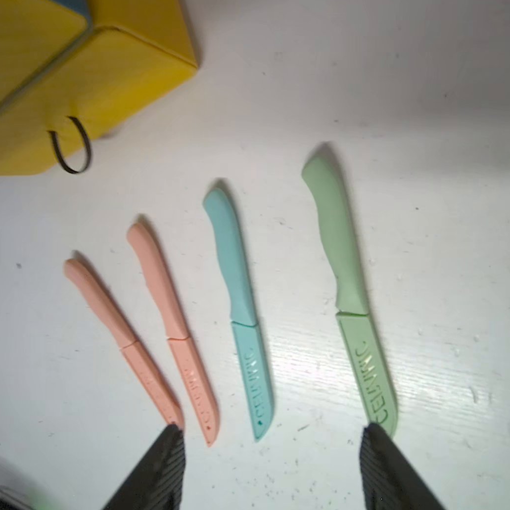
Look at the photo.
am i left of the light green knife at <324, 182> Answer: yes
How far forward of the tool tip is the light green knife at <324, 182>, along the tool axis? A rough figure will do. Answer: I'd say 12 centimeters.
Measure how far the light green knife at <324, 182> sits above or below the gripper's centerline in the wrist view. A rough figure will do. Answer: Shift 4 centimeters up to line up.
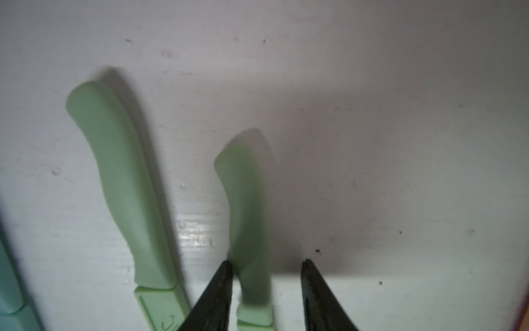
am i left of the light green knife at <98, 113> Answer: no
Measure how far the light green knife at <98, 113> sits above or below the gripper's centerline in the wrist view. A rough figure will do. Answer: Shift 7 centimeters up to line up.
